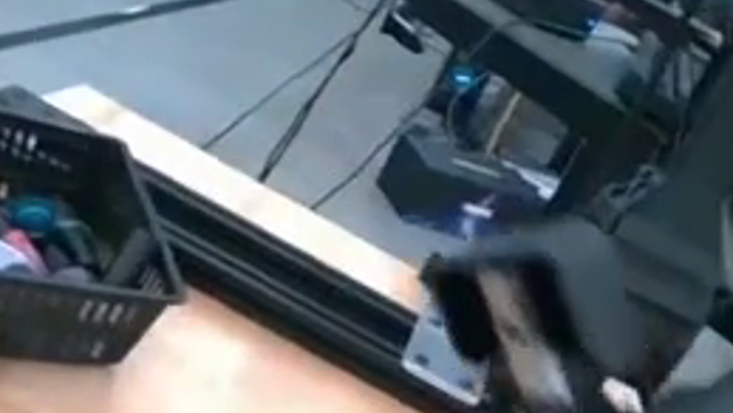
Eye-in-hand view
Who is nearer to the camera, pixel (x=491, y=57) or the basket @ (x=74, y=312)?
basket @ (x=74, y=312)

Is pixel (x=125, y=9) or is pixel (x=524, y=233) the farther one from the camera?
pixel (x=125, y=9)

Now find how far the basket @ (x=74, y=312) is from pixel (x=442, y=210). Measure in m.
2.65

